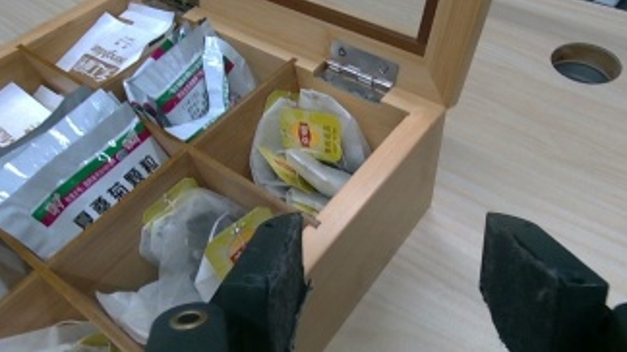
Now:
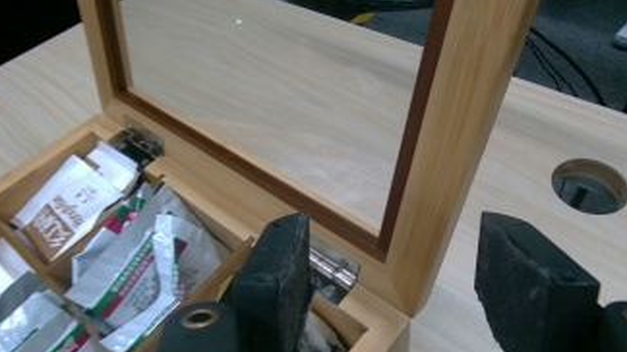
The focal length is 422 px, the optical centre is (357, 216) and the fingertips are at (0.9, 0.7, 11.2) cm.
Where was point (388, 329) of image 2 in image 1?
[425, 115]
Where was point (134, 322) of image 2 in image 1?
[190, 123]
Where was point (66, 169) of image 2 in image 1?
[101, 25]
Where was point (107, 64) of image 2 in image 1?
out of view
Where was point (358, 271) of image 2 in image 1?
[397, 73]
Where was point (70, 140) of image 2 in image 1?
out of view
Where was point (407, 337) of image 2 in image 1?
[441, 129]
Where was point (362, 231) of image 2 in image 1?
[401, 34]
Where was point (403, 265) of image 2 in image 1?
[440, 56]
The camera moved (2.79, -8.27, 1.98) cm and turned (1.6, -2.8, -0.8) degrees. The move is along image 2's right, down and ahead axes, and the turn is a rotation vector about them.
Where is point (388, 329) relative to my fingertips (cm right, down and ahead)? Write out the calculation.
Match in image 1: (425, 115)
Lens distortion: small
Without the rotation = (425, 115) rotated by (-1.6, 2.8, 0.8) degrees = (447, 128)
Disparity in y = 128 - 329 = -201 px
Pixels from centre = 128 - 216 = -88 px
Depth = (focal length * move down - pixels from centre * move ahead) / disparity = (422 * (-8.27) - (-88) * 1.98) / (-201) = (-3489.94 - (-174.24)) / (-201) = -3315.7 / (-201) = 16.5 cm
Right of the camera = (x - centre x) * depth / focal length = (388 - 357) * 16.5 / 422 = 1.2 cm
Down from the camera = (y - centre y) * depth / focal length = (329 - 216) * 16.5 / 422 = 4.4 cm
From the fingertips = (right, down, depth) - fingertips = (1.2, 4.4, 16.5) - (0.9, 0.7, 11.2) = (0.3, 3.7, 5.3) cm
If I closed now, would that point be between the fingertips? no
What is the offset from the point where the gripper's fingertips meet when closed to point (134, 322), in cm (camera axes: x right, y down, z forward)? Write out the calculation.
Match in image 1: (190, 123)
Lens distortion: small
Without the rotation = (190, 123) rotated by (-1.6, 2.8, 0.8) degrees = (215, 135)
Disparity in y = 135 - 322 = -187 px
Pixels from centre = 135 - 216 = -81 px
Depth = (focal length * move down - pixels from centre * move ahead) / disparity = (422 * (-8.27) - (-81) * 1.98) / (-187) = (-3489.94 - (-160.38)) / (-187) = -3329.56 / (-187) = 17.8 cm
Right of the camera = (x - centre x) * depth / focal length = (134 - 357) * 17.8 / 422 = -9.4 cm
Down from the camera = (y - centre y) * depth / focal length = (322 - 216) * 17.8 / 422 = 4.5 cm
From the fingertips = (right, down, depth) - fingertips = (-9.4, 4.5, 17.8) - (0.9, 0.7, 11.2) = (-10.3, 3.8, 6.6) cm
If I closed now, would that point be between the fingertips? no
